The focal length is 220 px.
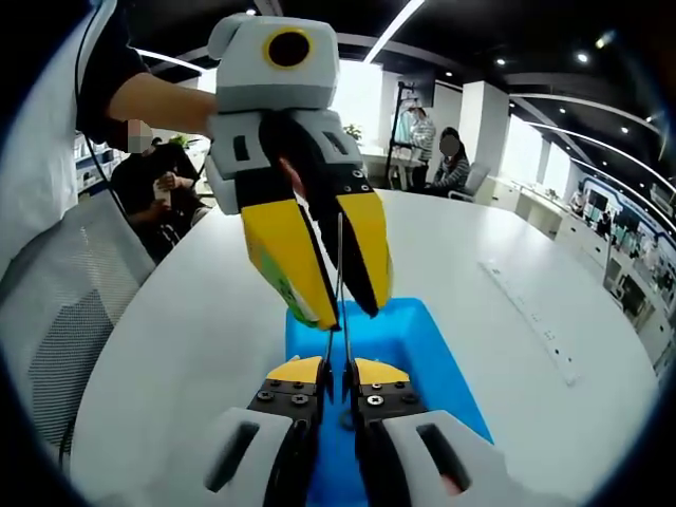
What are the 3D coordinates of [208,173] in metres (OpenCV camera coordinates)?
(-0.064, -0.042, 0.090)

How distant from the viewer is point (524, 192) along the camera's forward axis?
2.010 meters

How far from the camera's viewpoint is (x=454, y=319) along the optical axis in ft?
0.810

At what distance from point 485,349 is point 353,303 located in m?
0.173

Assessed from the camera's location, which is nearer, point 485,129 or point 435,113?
point 485,129

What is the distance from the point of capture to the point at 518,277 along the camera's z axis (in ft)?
1.118

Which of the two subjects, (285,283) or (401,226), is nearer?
(285,283)

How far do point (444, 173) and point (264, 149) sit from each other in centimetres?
214.0

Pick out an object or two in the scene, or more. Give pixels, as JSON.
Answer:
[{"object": "tweezers", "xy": [340, 263]}]

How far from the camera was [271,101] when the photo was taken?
105 mm

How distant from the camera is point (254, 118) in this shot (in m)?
0.104

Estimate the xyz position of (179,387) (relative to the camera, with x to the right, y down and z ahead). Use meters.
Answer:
(-0.144, 0.115, 0.136)

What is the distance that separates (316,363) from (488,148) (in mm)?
4259

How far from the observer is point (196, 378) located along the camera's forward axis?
0.490ft

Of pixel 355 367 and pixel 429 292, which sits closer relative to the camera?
pixel 355 367

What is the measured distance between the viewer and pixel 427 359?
168mm

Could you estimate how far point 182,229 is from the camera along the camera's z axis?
79.2cm

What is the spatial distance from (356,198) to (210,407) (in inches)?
7.52
